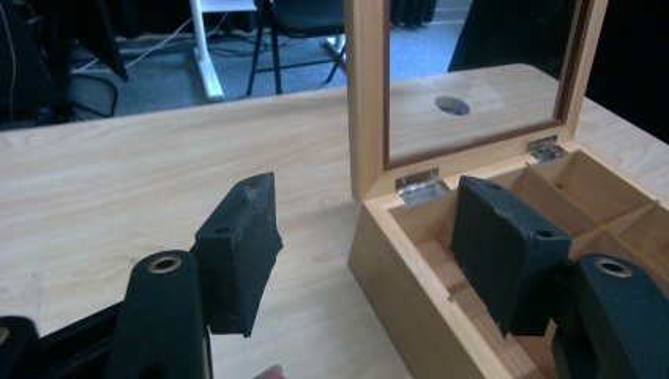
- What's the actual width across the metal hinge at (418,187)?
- Roughly 2.0 centimetres
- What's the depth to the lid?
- Roughly 25.6 centimetres
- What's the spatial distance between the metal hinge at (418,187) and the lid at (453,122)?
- Roughly 5.9 centimetres
